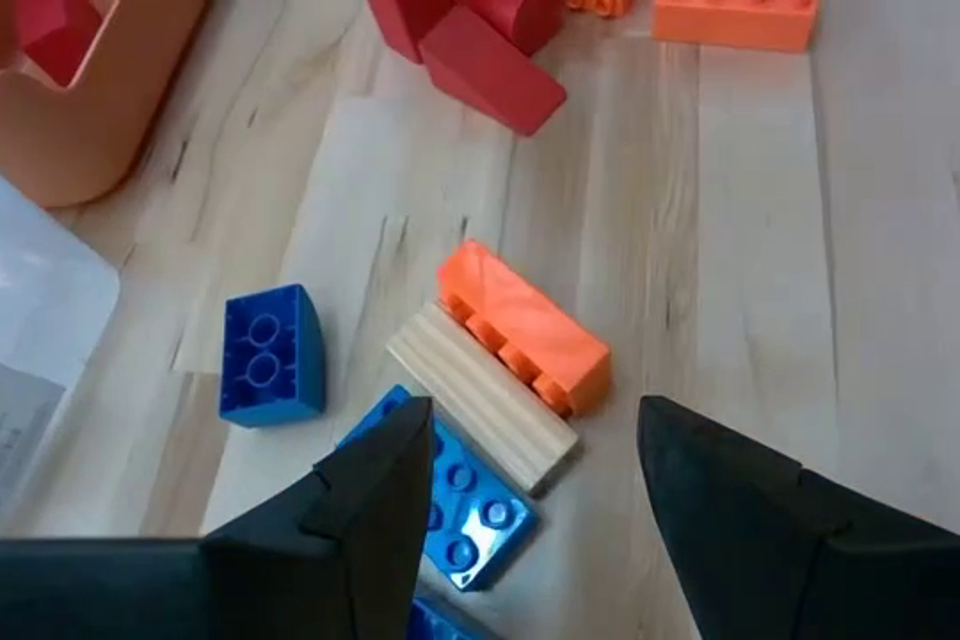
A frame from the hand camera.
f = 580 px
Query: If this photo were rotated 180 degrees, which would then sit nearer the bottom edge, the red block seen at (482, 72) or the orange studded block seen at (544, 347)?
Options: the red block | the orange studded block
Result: the red block
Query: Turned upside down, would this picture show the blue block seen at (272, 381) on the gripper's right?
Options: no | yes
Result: yes
